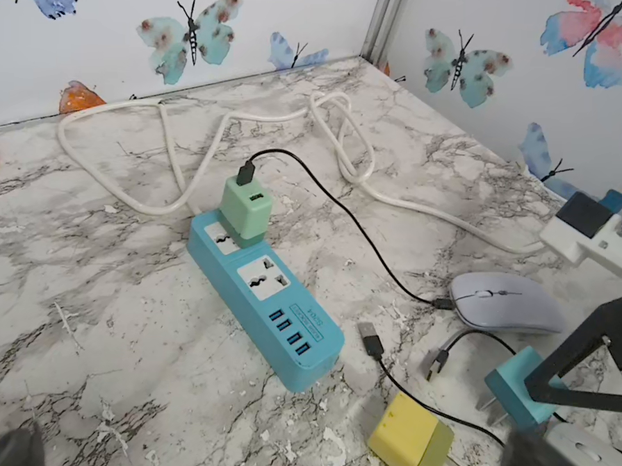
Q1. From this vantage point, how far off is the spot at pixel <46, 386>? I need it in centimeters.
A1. 30.7 centimetres.

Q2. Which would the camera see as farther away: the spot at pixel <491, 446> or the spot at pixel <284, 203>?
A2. The spot at pixel <284, 203>.

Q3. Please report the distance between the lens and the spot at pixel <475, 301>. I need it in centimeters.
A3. 46.4 centimetres.

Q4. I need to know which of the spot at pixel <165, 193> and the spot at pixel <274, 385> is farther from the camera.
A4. The spot at pixel <165, 193>.

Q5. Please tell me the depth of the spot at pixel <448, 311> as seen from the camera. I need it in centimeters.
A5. 46.8 centimetres.

